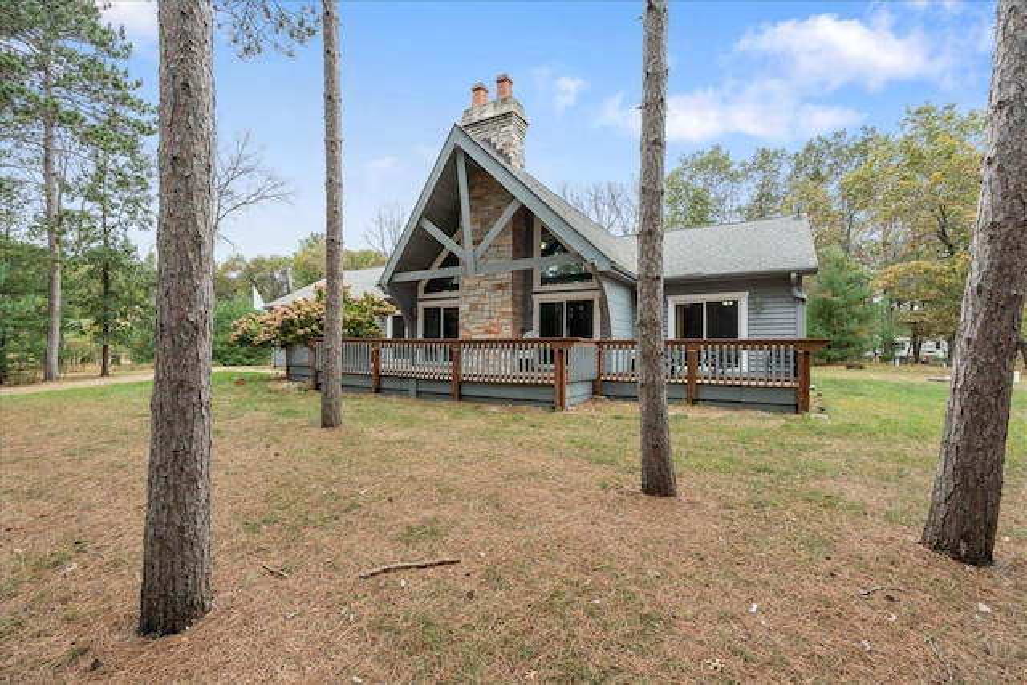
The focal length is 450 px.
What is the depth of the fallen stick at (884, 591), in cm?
233.0
